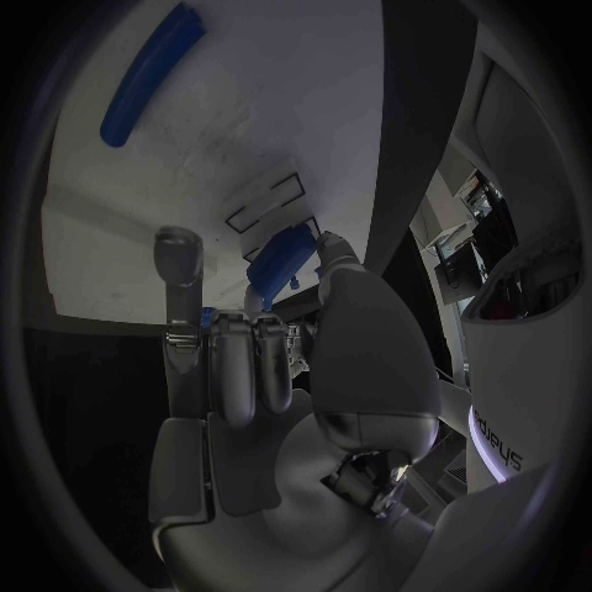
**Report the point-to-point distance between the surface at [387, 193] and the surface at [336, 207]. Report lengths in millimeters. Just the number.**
62

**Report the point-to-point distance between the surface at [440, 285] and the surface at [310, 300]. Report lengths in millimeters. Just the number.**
1438

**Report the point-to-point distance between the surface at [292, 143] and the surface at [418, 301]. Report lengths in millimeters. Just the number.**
1374

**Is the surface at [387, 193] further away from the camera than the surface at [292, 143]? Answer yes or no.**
Yes.

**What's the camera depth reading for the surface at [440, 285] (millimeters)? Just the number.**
1130

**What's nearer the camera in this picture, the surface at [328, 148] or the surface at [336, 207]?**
surface at [328, 148]

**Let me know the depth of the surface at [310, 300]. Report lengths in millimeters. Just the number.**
485

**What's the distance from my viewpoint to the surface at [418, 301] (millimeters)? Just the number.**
1049

